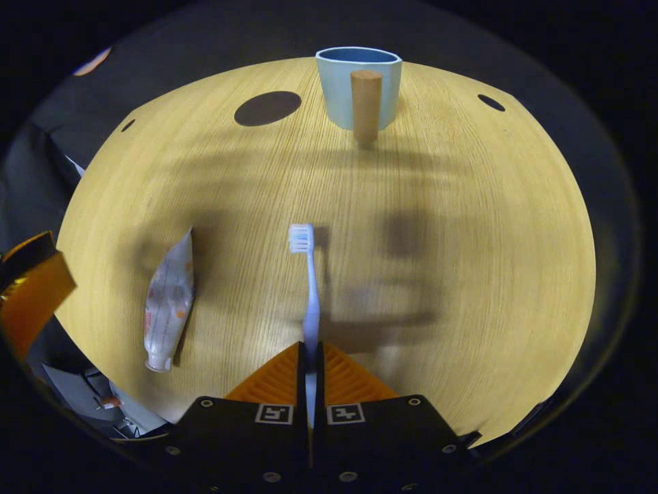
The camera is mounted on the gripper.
Checking: how far is the spot at pixel (155, 133) from my camera right now? Measure in mm. A rough figure will do.
267
At what distance from the camera does the spot at pixel (325, 329) appear? Measure in mm. A rough figure will do.
158
What's the depth to the spot at pixel (489, 311)? Measure in mm. A rough figure will do.
148
Is the spot at pixel (191, 302) more than 310 mm from where the picture was taken? (Y/N)
N
What's the distance to the spot at pixel (210, 285) from the camera position? Measure in mm. A rough figure will do.
175
Depth estimate for the spot at pixel (328, 278), please. Measure in mm. A rough figure will do.
169
